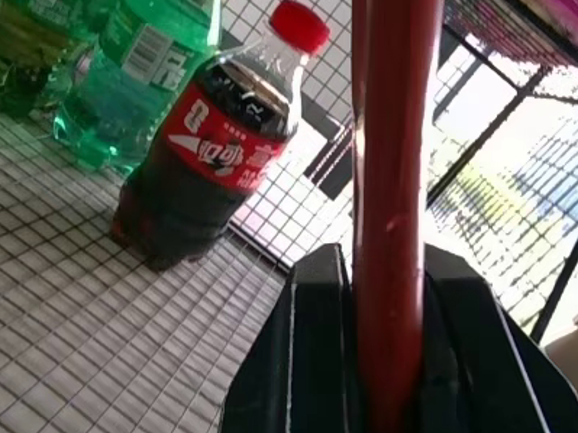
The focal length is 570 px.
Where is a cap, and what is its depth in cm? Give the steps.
Location: (296, 23)
Edges: (275, 10), (325, 43)
Size in the image = √((325 − 275)² + (43 − 10)²) = 60 px
Real size ≈ 2.8 cm
Distance from the camera = focal length × real size ÷ size in the image = 570 × 2.8 ÷ 60 = 26.6 cm
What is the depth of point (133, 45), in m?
0.30
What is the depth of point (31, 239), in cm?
25.6
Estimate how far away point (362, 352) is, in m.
0.07
